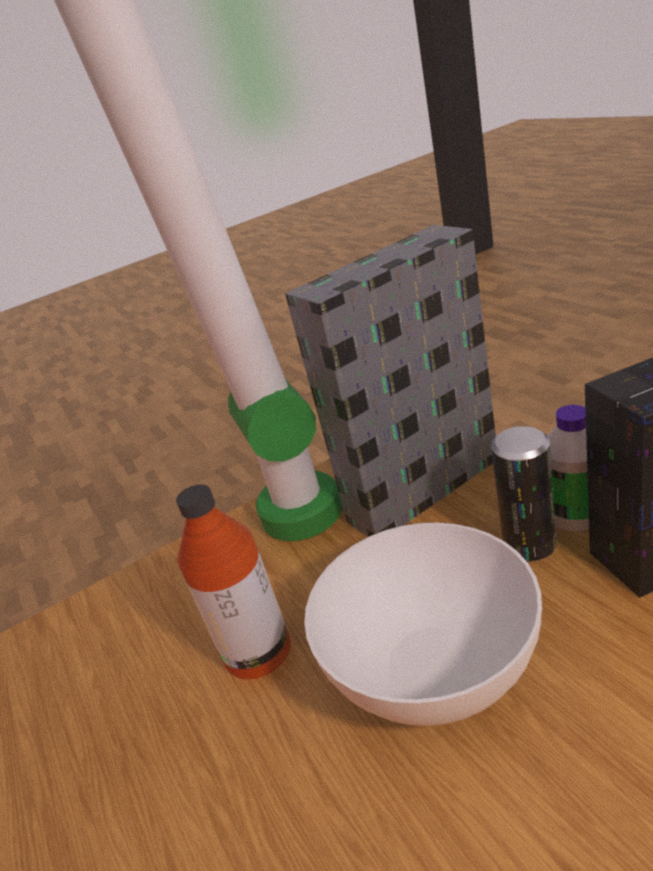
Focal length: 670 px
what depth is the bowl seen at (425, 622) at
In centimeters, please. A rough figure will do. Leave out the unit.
63
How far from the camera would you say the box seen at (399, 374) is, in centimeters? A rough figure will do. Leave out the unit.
69
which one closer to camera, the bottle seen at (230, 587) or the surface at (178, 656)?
bottle seen at (230, 587)
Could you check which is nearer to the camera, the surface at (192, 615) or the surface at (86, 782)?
surface at (86, 782)
